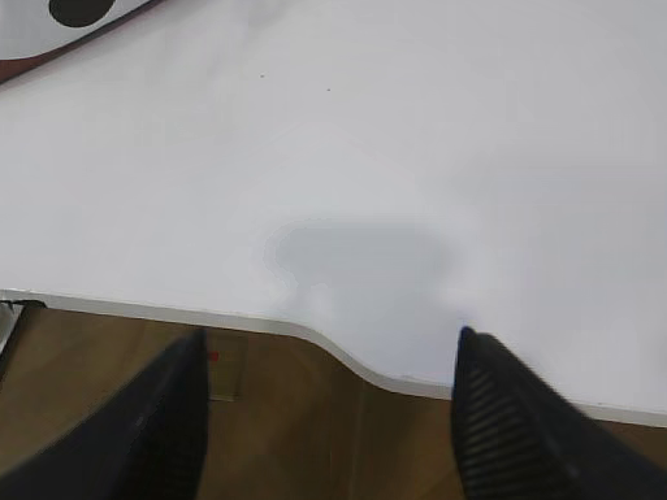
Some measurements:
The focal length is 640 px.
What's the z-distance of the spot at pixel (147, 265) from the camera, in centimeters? Maybe 36.8 cm.
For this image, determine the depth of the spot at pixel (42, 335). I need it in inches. Estimated at 51.3 in.
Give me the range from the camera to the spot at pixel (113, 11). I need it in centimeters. About 47.8 cm.
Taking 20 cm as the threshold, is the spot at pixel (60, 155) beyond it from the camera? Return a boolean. true
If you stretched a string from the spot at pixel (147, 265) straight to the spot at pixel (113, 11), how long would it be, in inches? It's about 8.9 in.
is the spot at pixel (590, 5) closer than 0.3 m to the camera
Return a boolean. false
